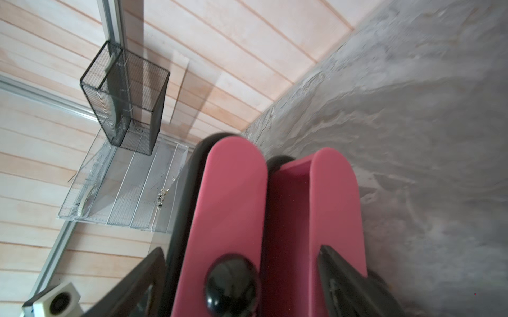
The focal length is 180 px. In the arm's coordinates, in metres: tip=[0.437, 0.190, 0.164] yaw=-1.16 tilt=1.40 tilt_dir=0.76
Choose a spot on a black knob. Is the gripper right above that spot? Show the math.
Black knob: pixel (232, 279)
Where the gripper would land: (246, 257)
Offset right in the image ≈ -0.004 m
Offset up in the image ≈ -0.009 m
Image right, in the arm's axes = (cos(yaw), sin(yaw)) = (cos(-1.16), sin(-1.16)) = (0.399, -0.917)
Image up, in the arm's axes = (-sin(yaw), cos(yaw)) = (0.917, 0.399)
Move = offset right × image right + offset up × image up = -0.004 × (0.399, -0.917) + (-0.009) × (0.917, 0.399) = (-0.010, 0.000) m
Goal = tip + move = (0.437, 0.190) + (-0.010, 0.000) = (0.427, 0.190) m
Distance to move = √((-0.010)² + 0.000²) = 0.010 m
Lined up (within 0.02 m)? 0.010 < 0.02, so yes
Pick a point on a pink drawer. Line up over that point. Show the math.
Pink drawer: pixel (228, 206)
Where the gripper would land: (246, 257)
Offset right in the image ≈ -0.012 m
Offset up in the image ≈ 0.031 m
Image right, in the arm's axes = (cos(yaw), sin(yaw)) = (cos(-1.16), sin(-1.16)) = (0.399, -0.917)
Image up, in the arm's axes = (-sin(yaw), cos(yaw)) = (0.917, 0.399)
Move = offset right × image right + offset up × image up = -0.012 × (0.399, -0.917) + 0.031 × (0.917, 0.399) = (0.024, 0.023) m
Goal = tip + move = (0.437, 0.190) + (0.024, 0.023) = (0.461, 0.213) m
Distance to move = √(0.024² + 0.023²) = 0.033 m
Lined up already (within 0.02 m)? 0.033 ≥ 0.02, so no
